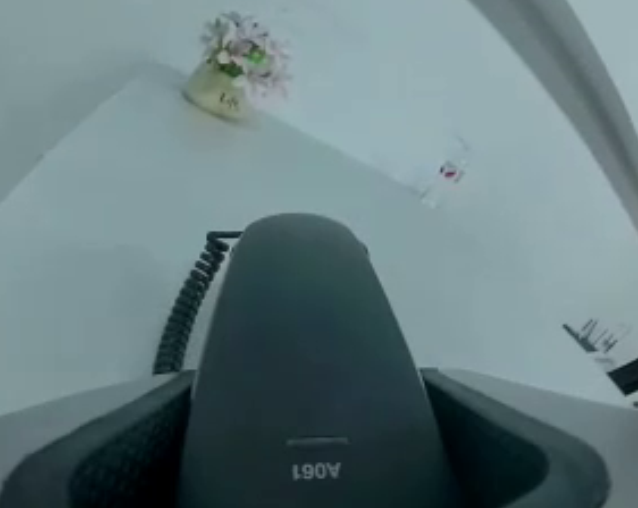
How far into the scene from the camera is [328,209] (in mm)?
492

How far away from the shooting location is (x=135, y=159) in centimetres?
30.1

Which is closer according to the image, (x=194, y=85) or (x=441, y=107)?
(x=194, y=85)

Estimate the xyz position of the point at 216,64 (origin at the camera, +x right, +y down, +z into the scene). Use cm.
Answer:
(-17.1, -31.5, 50.3)

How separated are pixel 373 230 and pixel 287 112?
453 millimetres

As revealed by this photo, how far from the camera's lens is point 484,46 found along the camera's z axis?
2.708 feet

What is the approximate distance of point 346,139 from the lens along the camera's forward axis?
35.42 inches

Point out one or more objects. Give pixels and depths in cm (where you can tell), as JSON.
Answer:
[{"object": "coiled cord", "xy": [180, 307]}, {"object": "handset", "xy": [303, 425], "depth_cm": 8.4}]

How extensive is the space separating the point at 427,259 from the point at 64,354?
529 mm

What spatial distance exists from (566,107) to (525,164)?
268mm

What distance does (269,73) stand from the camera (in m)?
0.52

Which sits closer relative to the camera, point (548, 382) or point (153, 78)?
point (548, 382)

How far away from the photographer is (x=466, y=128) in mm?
977

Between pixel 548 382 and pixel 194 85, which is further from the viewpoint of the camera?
pixel 194 85

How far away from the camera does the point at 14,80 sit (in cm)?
55.3

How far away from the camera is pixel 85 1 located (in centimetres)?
51.3

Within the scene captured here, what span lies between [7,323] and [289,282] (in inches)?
5.46

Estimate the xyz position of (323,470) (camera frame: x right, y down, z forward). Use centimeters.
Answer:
(0.1, 5.1, 7.5)
